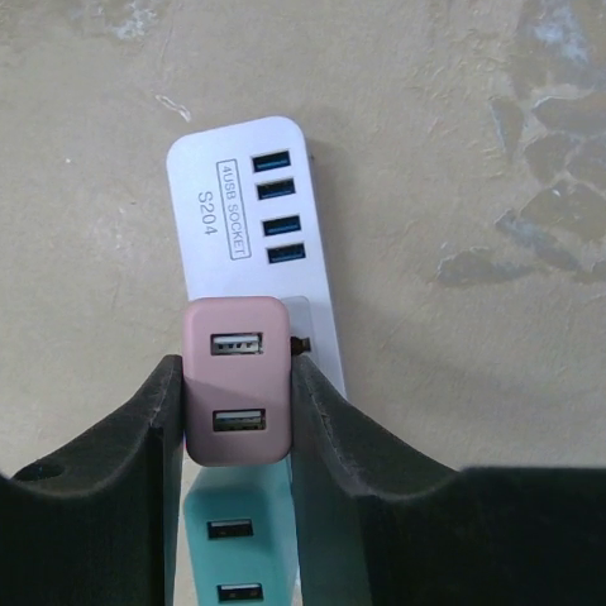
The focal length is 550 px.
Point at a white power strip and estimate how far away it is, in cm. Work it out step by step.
Location: (244, 206)
Endpoints: (184, 275), (323, 252)
Span in the image = sqrt((323 - 184)^2 + (275 - 252)^2) = 141 px
Real span ≈ 4.8 cm
Distance from the camera = focal length * real span / span in the image = 550 * 4.8 / 141 = 18.7 cm
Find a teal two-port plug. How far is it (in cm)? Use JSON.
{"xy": [237, 505], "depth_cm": 14.6}
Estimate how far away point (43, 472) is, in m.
0.074
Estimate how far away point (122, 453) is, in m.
0.082
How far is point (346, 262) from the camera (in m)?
0.212
